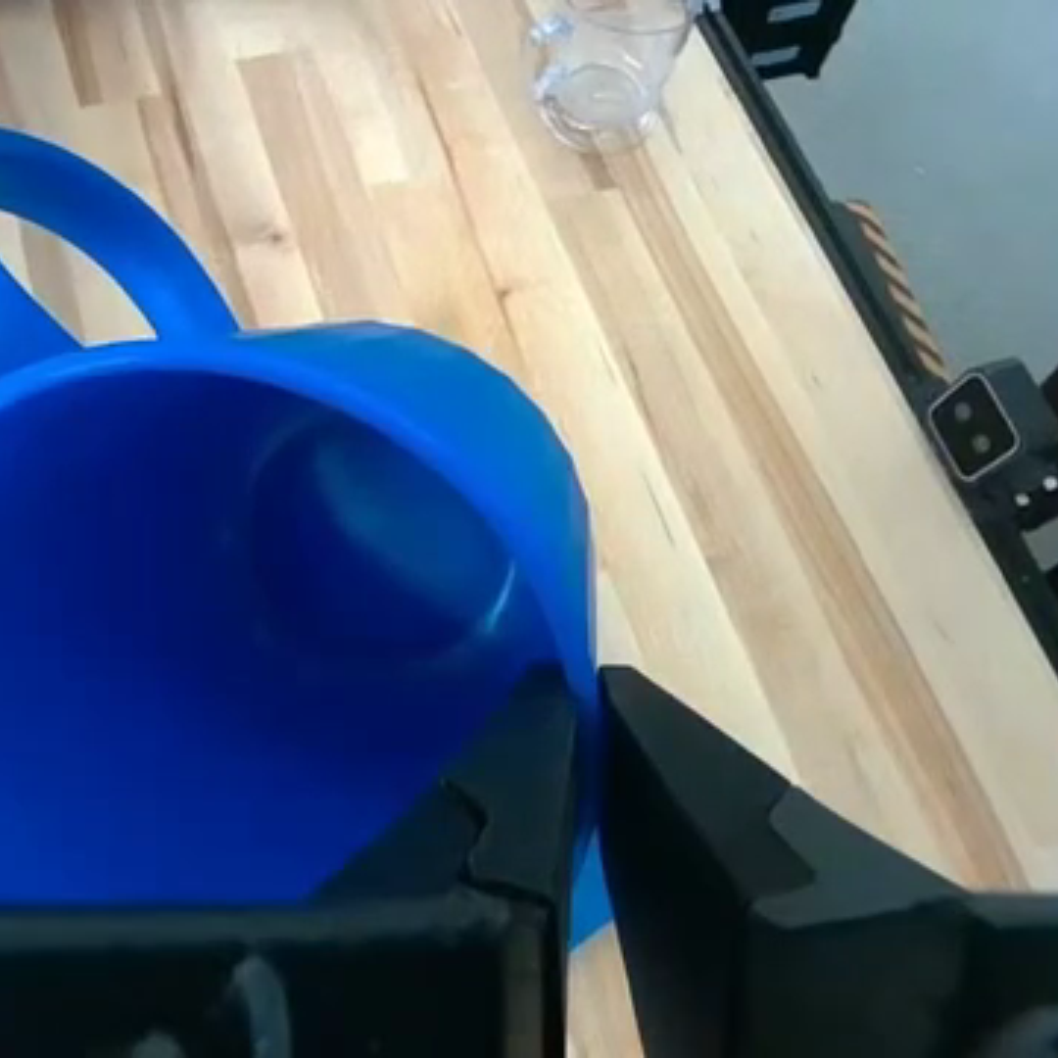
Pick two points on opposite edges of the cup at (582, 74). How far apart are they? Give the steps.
Actual size ≈ 7.1 cm
Opposite edges: (536, 74), (668, 74)
Size in pixels = 668 - 536 = 132 px
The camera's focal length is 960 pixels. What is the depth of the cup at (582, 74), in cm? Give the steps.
Distance from the camera = focal length * actual size / size in pixels = 960 * 7.1 / 132 = 51.6 cm
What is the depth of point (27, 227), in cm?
47.4
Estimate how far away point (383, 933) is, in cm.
3.5
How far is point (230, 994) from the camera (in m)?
0.035
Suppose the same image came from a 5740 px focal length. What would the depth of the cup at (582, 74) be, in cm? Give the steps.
Distance from the camera = focal length * actual size / size in pixels = 5740 * 7.1 / 132 = 308.7 cm
